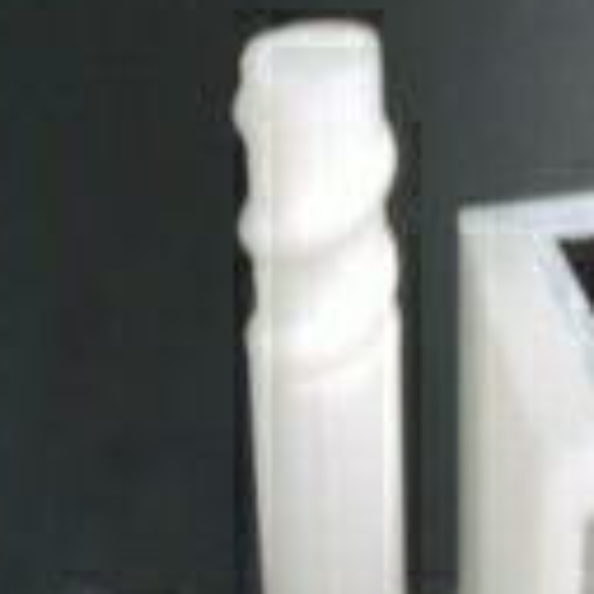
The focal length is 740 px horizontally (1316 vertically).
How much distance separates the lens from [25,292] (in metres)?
0.178

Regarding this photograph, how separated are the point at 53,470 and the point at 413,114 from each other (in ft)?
0.319

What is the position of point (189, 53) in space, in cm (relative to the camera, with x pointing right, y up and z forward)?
(-2.7, 3.4, 18.5)

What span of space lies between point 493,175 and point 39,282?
4.32 inches

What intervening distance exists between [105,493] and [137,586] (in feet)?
0.047

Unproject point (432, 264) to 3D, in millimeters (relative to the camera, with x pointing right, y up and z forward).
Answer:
(32, 4, 175)

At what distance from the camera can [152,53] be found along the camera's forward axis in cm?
18.5

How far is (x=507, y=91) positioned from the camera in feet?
0.594

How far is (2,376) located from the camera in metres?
0.175

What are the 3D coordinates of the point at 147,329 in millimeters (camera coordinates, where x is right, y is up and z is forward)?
(-35, -4, 176)

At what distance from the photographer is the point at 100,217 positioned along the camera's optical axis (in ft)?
0.589

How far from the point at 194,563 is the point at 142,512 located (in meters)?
0.014

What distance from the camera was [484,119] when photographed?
18.0cm

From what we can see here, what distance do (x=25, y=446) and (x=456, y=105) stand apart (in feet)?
0.367

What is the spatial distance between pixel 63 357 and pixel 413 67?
9.3 centimetres

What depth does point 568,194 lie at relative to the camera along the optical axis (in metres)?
0.177

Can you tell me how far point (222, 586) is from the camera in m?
0.167

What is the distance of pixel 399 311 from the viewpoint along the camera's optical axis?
0.574ft
